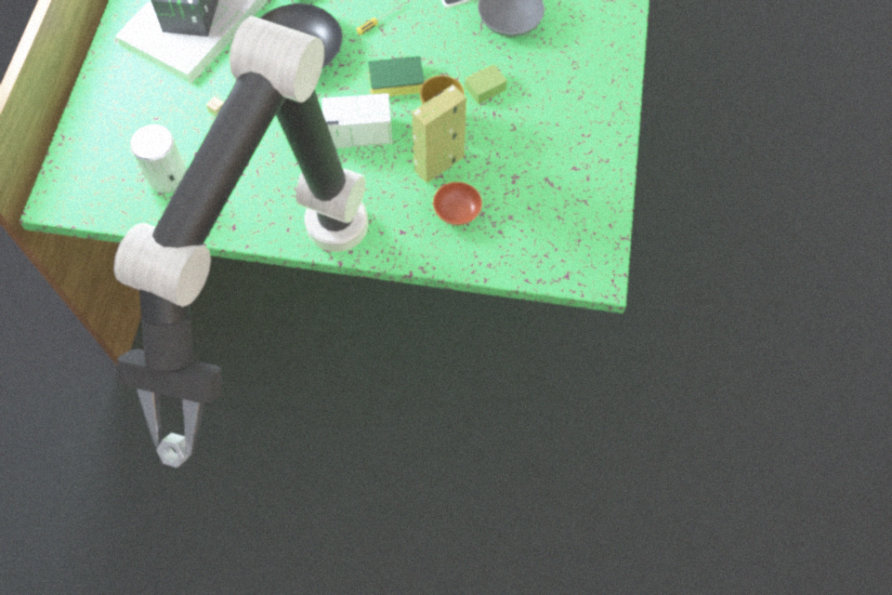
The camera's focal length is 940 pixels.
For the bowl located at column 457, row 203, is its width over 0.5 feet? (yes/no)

no

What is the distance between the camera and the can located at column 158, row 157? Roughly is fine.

~5 feet

